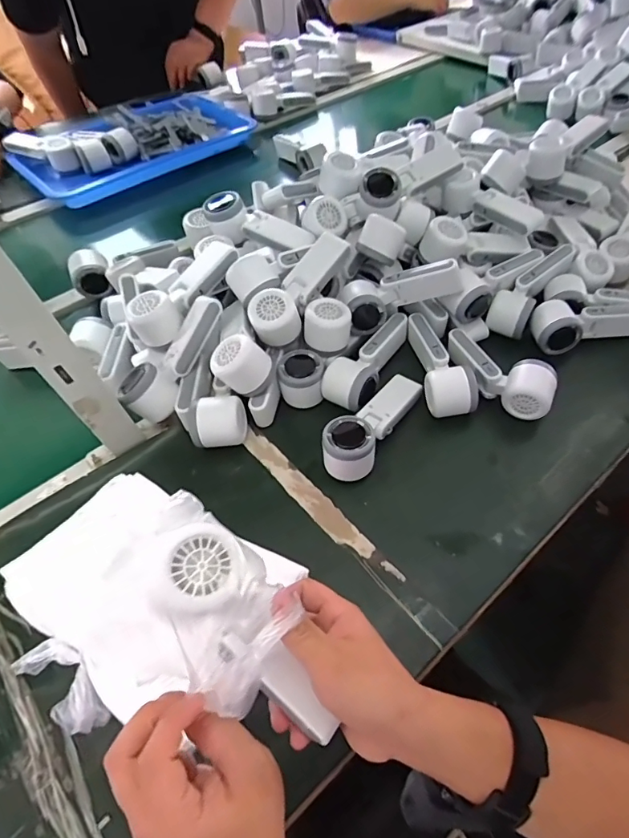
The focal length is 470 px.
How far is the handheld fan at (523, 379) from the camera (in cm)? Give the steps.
Opposite edges: (447, 348), (557, 389)
Actual span: about 15.1 cm
Apparent span = sqrt((557 - 447)^2 + (389 - 348)^2) = 117 px
Distance from the camera = focal length * actual span / apparent span = 470 * 15.1 / 117 = 60.7 cm
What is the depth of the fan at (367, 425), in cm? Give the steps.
Opposite edges: (400, 374), (333, 478)
Actual span: about 14.7 cm
Apparent span = sqrt((400 - 333)^2 + (478 - 374)^2) = 124 px
Distance from the camera = focal length * actual span / apparent span = 470 * 14.7 / 124 = 55.7 cm
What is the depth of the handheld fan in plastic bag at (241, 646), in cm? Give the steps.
Opposite edges: (207, 520), (316, 742)
Actual span: about 15.4 cm
Apparent span = sqrt((316 - 207)^2 + (742 - 520)^2) = 247 px
Distance from the camera = focal length * actual span / apparent span = 470 * 15.4 / 247 = 29.3 cm
